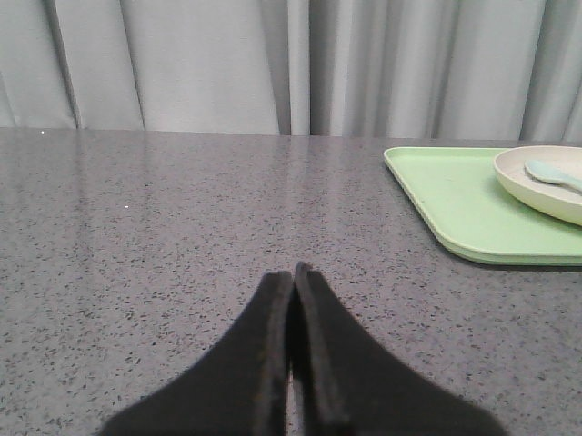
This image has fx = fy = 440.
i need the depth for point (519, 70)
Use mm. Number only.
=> 616
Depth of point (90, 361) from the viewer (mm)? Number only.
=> 221
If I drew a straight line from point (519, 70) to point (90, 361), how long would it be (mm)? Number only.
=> 624
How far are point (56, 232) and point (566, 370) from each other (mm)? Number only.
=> 346
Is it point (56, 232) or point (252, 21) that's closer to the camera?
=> point (56, 232)
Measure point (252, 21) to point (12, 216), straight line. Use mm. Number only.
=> 378
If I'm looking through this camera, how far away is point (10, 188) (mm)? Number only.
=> 432
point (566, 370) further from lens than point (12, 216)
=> No
